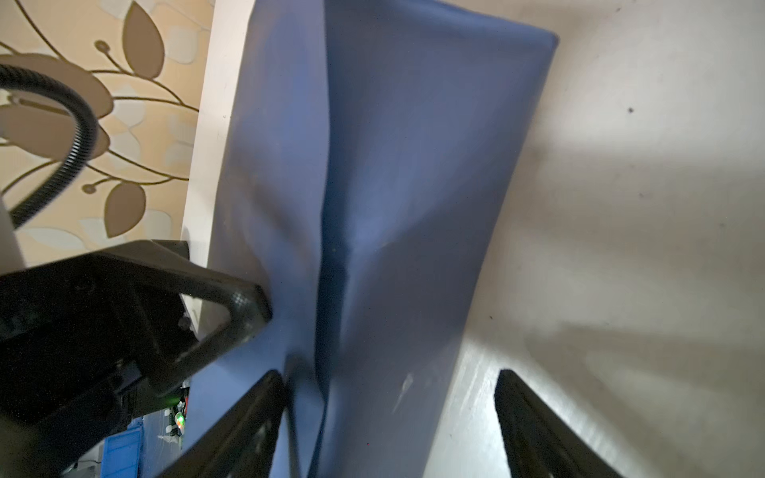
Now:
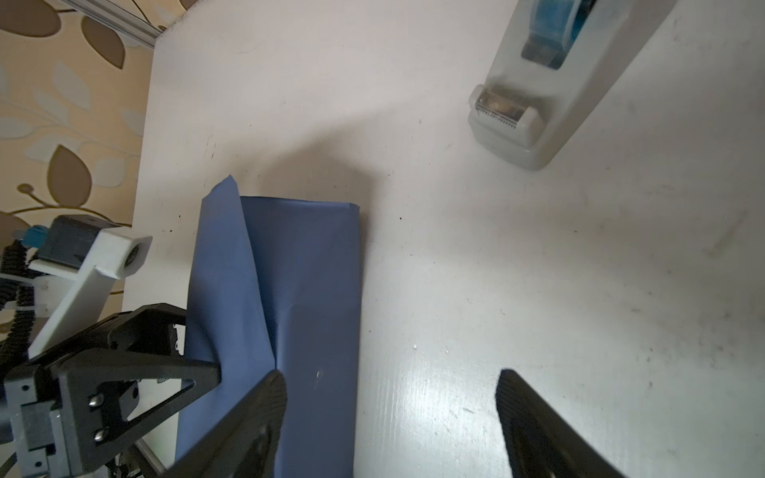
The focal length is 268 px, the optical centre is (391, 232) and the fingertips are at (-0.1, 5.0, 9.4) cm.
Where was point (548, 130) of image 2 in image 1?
out of view
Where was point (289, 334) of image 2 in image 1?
[363, 297]
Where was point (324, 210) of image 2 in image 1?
[489, 40]
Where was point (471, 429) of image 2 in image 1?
out of view
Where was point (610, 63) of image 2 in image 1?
out of view
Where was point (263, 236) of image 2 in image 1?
[353, 76]
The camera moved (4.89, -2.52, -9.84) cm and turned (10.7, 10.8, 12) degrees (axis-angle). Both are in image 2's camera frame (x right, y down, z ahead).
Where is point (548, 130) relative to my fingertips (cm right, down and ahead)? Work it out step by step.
Same point in image 1: out of view, so can't triangulate
Depth by eye ≈ 14.0 cm
Right of the camera ≈ 8.2 cm
Down from the camera ≈ -5.0 cm
From the fingertips = (right, down, depth) - fingertips = (8.2, -5.0, 14.0) - (-0.1, 5.0, 9.4) = (8.3, -10.0, 4.6) cm
Between the fingers? no
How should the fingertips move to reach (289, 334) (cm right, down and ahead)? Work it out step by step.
Same point in image 1: (363, 297)
Lens distortion: small
With the camera's turn undone = (363, 297) rotated by (-10.7, -10.8, -12) degrees = (328, 367)
Shift in x = 328 - 289 = 39 px
Pixels from centre = 328 - 391 = -63 px
Depth = (focal length * move right - pixels from centre * move ahead) / shift = (268 * 4.89 - (-63) * (-9.84)) / 39 = (1310.52 - 619.92) / 39 = 690.6 / 39 = 17.7 cm
Right of the camera ≈ -6.7 cm
Down from the camera ≈ 6.3 cm
From the fingertips = (right, down, depth) - fingertips = (-6.7, 6.3, 17.7) - (-0.1, 5.0, 9.4) = (-6.6, 1.3, 8.3) cm
Between the fingers? no
